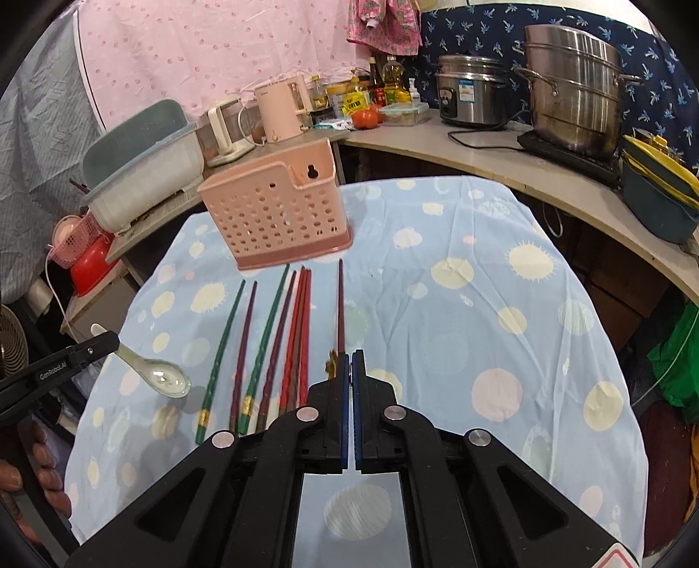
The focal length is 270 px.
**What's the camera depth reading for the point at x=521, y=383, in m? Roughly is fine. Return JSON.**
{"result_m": 0.19}

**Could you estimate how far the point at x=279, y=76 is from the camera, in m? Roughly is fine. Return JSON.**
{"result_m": 0.80}

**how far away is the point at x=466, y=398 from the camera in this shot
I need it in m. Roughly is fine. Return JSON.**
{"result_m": 0.20}

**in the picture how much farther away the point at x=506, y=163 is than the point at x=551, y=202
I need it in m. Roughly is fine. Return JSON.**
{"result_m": 0.11}

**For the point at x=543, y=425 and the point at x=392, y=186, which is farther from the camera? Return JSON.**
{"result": "point at x=392, y=186"}

